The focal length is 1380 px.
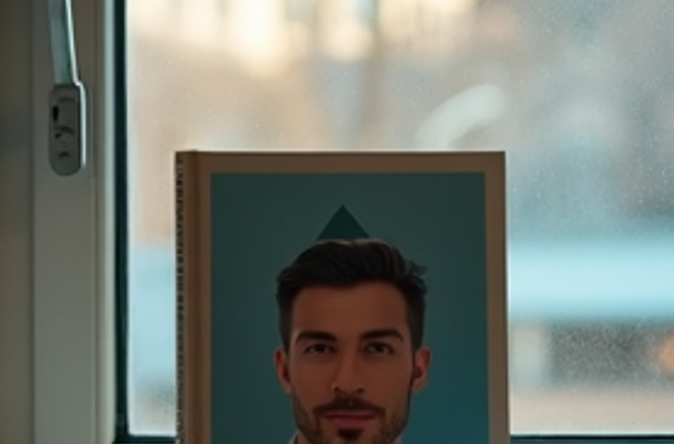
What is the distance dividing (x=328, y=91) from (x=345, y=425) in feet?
0.86

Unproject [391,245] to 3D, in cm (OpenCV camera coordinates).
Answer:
(4, 2, 93)

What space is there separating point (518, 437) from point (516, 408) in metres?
0.02

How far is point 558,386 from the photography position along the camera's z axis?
101 centimetres

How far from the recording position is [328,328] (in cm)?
92

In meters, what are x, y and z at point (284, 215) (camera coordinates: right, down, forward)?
(-0.03, 0.00, 0.93)

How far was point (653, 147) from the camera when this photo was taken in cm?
100

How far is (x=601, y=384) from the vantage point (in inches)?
39.6

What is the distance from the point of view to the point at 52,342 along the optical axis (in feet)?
3.41

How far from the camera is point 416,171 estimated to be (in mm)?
927

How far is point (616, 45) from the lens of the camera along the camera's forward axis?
1.00 m

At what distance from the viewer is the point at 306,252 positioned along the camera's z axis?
926 mm

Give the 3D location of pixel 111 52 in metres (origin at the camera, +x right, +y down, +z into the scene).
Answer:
(-0.16, -0.12, 1.04)

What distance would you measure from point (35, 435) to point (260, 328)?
8.9 inches

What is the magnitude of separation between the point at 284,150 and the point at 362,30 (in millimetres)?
106

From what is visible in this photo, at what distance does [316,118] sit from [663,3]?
270 mm

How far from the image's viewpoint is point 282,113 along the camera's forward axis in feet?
3.40

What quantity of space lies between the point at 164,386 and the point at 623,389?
34 cm
